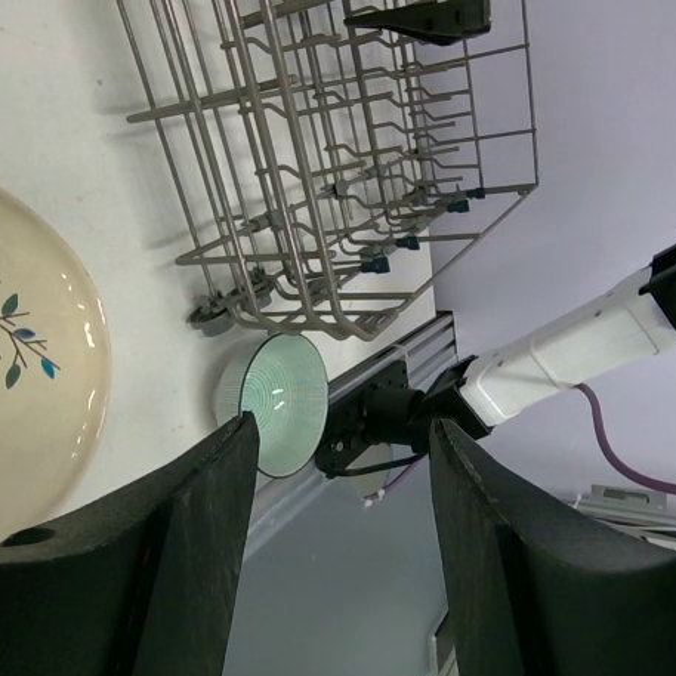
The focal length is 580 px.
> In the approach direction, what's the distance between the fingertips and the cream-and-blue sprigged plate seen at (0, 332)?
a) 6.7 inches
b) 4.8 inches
b)
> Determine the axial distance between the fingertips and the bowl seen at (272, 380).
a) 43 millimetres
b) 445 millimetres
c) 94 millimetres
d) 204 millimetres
d)
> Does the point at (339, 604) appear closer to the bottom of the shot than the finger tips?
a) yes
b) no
a)
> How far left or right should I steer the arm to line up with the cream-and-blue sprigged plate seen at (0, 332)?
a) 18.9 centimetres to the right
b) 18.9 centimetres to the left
b)
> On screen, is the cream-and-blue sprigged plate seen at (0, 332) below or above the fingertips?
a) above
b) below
a)
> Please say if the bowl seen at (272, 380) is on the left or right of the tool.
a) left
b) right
a)
